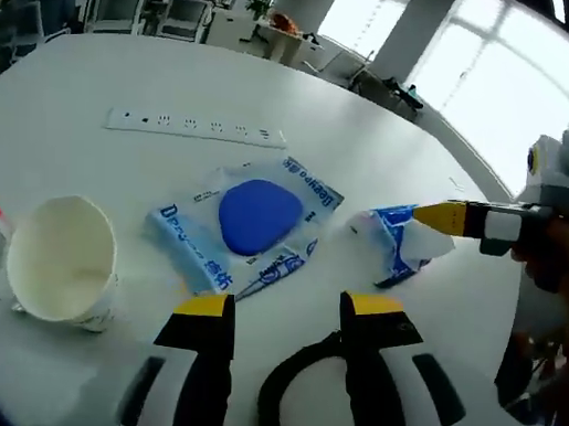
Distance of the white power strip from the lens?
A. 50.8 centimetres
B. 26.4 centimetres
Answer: B
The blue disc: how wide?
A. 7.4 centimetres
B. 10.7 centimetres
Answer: A
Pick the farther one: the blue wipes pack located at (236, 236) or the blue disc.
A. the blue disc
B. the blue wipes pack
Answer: A
